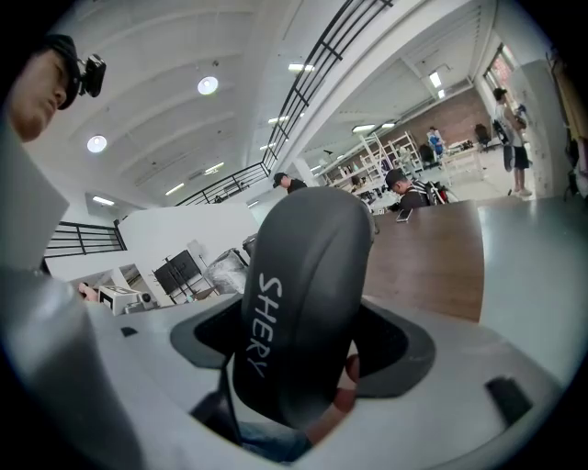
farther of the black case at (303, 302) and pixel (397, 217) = pixel (397, 217)
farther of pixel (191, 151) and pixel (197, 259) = pixel (191, 151)
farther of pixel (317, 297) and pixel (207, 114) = pixel (207, 114)
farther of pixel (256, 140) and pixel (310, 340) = pixel (256, 140)
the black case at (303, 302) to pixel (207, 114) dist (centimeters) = 611
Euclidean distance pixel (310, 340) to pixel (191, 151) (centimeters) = 719
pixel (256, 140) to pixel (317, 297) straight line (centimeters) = 712
